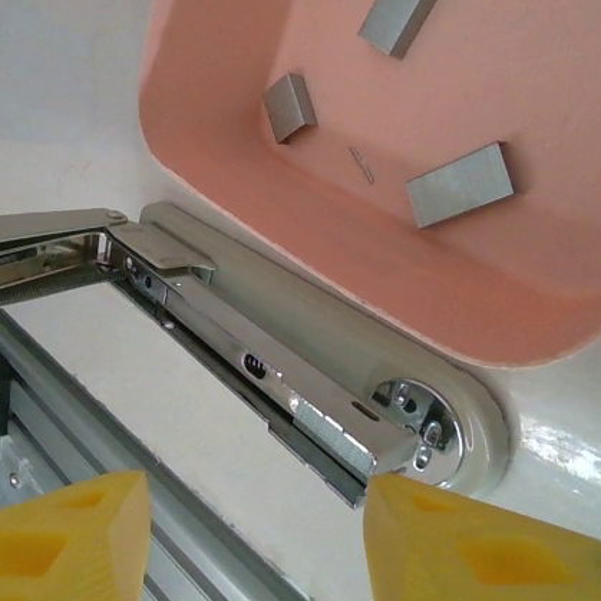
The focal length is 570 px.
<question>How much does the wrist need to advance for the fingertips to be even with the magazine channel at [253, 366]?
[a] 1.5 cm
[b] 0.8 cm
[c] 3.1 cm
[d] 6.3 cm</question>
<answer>d</answer>
